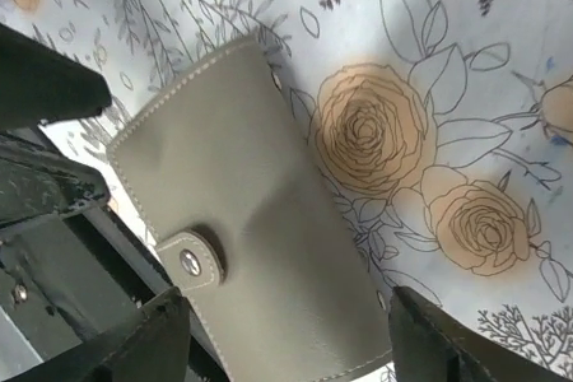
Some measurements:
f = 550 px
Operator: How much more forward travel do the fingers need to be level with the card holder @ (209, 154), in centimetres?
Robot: 4.1cm
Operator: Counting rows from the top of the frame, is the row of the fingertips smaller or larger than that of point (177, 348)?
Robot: Smaller
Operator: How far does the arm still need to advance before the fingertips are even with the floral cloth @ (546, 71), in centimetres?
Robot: 2.6cm
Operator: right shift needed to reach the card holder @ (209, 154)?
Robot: No
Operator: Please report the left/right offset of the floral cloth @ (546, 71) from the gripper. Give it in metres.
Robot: 0.059m right
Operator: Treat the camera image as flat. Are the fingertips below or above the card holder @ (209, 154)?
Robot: Below
